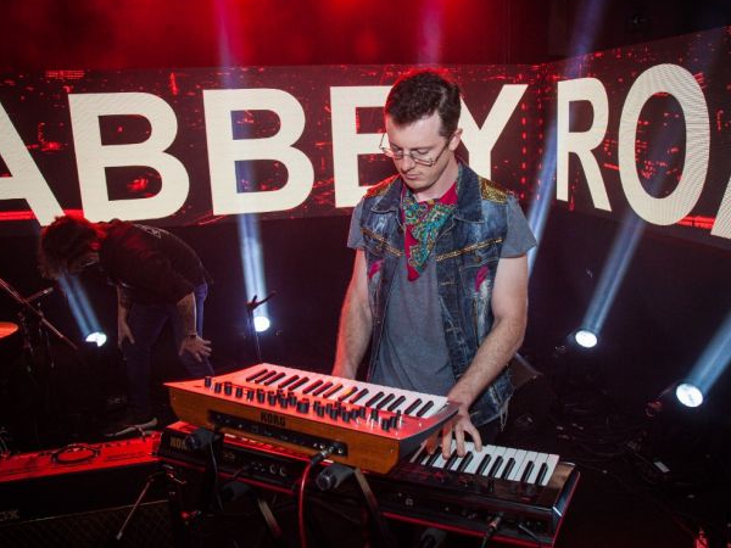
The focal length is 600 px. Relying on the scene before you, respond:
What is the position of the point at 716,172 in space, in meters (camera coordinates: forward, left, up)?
(3.52, -2.13, 0.62)

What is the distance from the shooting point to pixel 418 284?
7.08ft

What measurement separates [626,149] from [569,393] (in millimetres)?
2035

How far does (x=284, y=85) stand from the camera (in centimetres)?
556

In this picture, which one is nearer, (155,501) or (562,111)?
(155,501)

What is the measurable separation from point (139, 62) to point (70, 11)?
0.65m

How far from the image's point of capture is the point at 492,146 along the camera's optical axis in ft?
19.6

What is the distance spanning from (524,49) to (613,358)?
3127 millimetres

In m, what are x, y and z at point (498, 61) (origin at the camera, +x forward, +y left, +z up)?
(5.96, -1.33, 2.12)

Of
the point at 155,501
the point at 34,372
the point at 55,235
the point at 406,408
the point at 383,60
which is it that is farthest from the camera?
the point at 383,60

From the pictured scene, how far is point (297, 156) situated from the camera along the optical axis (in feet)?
18.8

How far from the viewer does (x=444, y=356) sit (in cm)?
212

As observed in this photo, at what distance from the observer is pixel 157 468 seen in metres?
2.91

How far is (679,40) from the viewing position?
3.81m

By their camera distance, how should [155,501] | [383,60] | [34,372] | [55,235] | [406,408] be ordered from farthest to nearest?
1. [383,60]
2. [34,372]
3. [55,235]
4. [155,501]
5. [406,408]

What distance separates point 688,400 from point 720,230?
3.51 ft

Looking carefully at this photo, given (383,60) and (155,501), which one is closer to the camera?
(155,501)

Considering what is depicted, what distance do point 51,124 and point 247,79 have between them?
166 centimetres

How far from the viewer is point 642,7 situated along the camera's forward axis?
4.60 metres

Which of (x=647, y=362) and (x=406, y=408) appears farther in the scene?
(x=647, y=362)

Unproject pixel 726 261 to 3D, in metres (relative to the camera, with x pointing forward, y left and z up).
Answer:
(3.57, -2.23, 0.08)

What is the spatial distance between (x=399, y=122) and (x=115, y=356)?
472 centimetres

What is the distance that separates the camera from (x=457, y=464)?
181 cm
